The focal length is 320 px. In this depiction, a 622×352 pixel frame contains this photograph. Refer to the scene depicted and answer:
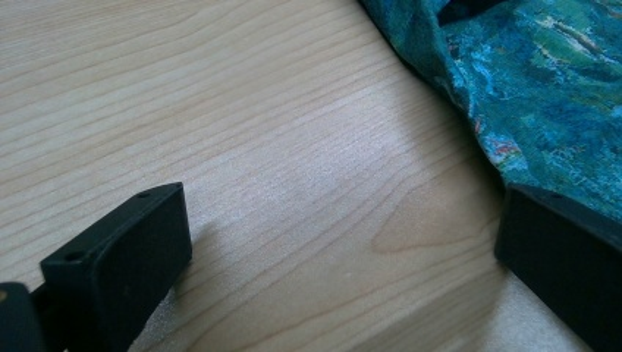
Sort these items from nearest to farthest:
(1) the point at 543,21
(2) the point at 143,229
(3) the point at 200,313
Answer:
(2) the point at 143,229 < (3) the point at 200,313 < (1) the point at 543,21

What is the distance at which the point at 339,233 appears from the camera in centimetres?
9.9

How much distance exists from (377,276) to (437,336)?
0.022 m

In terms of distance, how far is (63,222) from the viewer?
0.100 meters

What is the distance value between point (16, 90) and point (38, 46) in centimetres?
2.4

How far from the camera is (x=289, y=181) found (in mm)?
107

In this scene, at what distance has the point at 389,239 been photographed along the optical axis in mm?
99

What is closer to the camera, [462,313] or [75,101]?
[462,313]

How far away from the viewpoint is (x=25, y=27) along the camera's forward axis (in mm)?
140

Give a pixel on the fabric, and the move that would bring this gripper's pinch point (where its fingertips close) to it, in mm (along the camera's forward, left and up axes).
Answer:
(528, 94), offset (9, -75, 39)

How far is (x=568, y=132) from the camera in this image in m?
0.112

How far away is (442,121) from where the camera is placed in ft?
0.392

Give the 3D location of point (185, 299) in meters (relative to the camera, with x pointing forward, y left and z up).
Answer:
(0.090, 0.036, -0.035)

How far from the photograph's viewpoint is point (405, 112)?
12.1 cm

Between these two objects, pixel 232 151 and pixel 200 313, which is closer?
pixel 200 313

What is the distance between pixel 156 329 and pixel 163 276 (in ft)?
0.083

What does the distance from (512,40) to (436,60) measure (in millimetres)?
54

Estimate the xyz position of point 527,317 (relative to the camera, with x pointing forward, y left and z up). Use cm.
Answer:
(8.9, -6.1, -4.0)
